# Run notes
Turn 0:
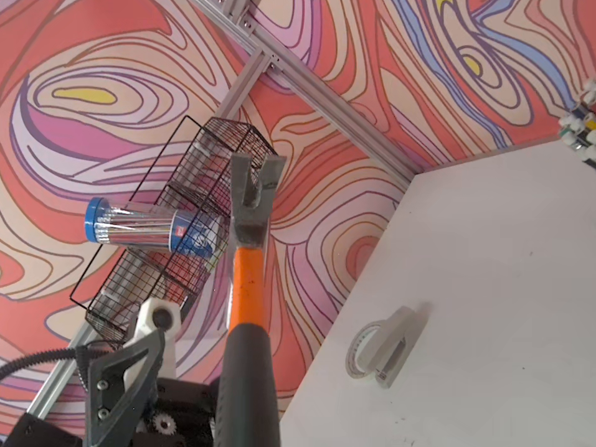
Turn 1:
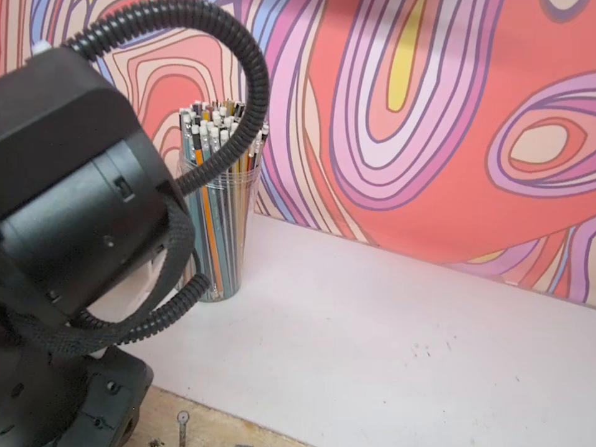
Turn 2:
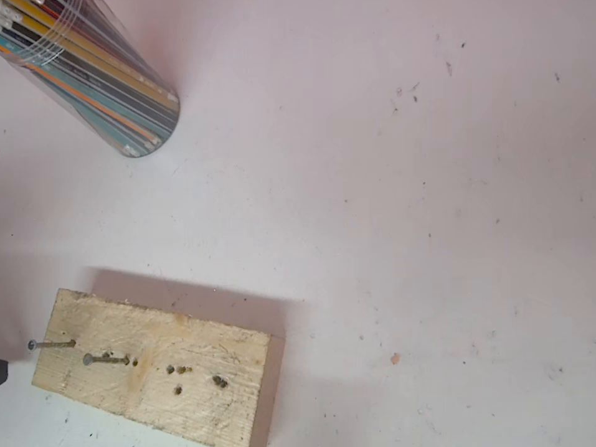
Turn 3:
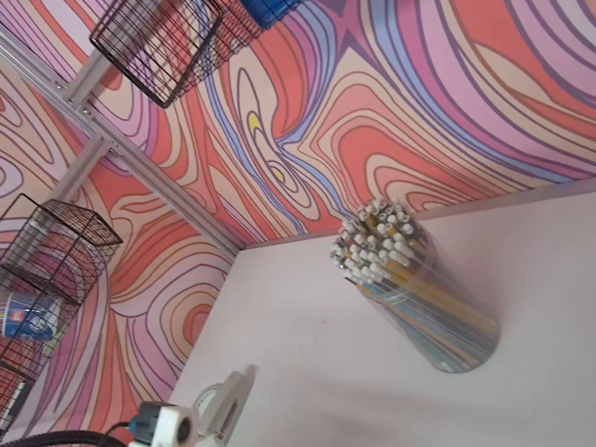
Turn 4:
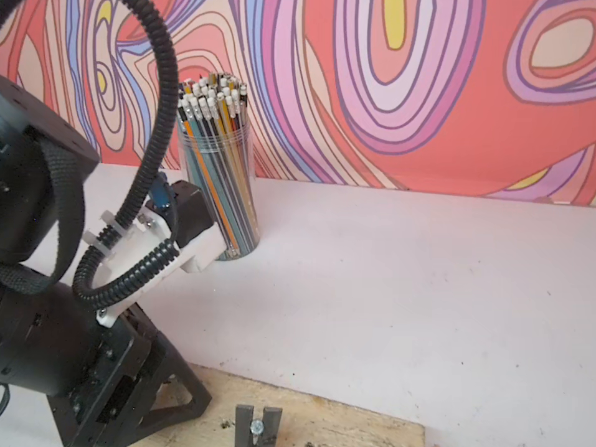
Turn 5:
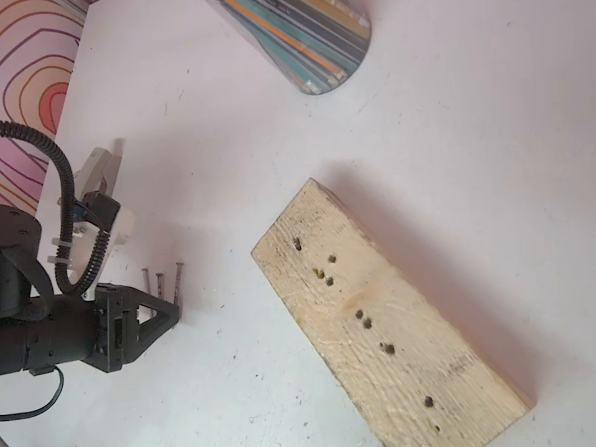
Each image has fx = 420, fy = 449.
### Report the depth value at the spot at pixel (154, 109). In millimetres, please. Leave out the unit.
562

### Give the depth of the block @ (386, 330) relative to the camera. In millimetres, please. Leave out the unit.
278

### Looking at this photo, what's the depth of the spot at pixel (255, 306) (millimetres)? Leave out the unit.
389

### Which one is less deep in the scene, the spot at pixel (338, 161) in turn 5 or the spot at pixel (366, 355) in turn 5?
spot at pixel (366, 355) in turn 5

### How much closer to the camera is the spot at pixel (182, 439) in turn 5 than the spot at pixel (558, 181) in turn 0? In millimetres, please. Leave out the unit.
157

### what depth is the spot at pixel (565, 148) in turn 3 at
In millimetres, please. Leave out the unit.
522

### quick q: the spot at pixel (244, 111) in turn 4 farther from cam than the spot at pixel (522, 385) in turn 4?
Yes

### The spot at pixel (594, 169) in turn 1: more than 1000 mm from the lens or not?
No

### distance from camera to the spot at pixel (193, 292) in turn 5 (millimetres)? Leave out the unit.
438

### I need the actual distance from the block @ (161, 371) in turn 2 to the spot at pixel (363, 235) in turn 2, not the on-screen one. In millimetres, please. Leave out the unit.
183

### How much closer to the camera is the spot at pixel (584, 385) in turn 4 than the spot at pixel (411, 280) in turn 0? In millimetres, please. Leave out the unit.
303

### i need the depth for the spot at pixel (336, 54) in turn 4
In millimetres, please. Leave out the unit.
614

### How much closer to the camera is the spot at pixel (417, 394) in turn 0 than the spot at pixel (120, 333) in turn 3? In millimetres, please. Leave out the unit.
239

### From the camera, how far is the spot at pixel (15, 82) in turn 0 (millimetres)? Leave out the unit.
627

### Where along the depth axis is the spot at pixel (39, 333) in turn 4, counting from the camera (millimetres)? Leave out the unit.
202

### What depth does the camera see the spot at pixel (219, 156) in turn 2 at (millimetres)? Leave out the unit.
394

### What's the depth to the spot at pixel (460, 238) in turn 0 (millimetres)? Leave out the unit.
639

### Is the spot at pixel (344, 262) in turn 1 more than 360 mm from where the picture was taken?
Yes

